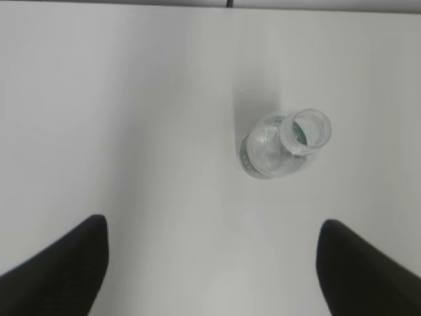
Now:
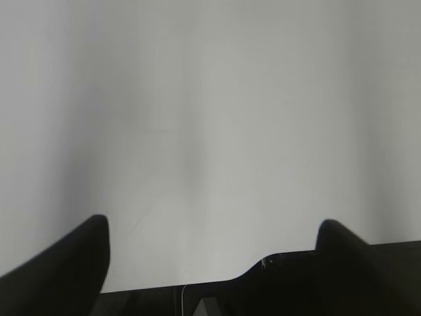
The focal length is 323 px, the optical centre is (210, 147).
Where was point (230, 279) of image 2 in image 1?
out of view
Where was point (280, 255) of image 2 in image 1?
out of view
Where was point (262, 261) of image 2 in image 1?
out of view
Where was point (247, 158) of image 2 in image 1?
out of view
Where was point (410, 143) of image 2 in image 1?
out of view
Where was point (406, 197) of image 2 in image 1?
out of view
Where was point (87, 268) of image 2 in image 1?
on the gripper
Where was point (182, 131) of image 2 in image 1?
out of view
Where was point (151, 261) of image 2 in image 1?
out of view
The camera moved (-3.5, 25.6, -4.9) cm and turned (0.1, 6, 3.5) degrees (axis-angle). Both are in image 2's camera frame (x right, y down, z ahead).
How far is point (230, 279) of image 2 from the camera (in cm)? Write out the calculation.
Match in image 1: out of view, so can't triangulate
Estimated depth ≈ 37.3 cm
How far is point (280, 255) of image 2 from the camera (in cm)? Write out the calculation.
Match in image 1: out of view, so can't triangulate
Estimated depth ≈ 38.4 cm
